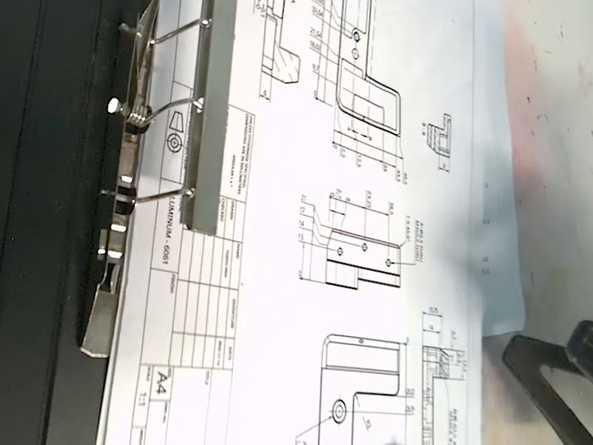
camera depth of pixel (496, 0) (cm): 37.2
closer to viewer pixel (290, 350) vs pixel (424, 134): pixel (290, 350)
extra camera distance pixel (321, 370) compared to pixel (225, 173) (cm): 3.9
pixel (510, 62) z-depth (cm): 38.2
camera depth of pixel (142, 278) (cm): 15.3
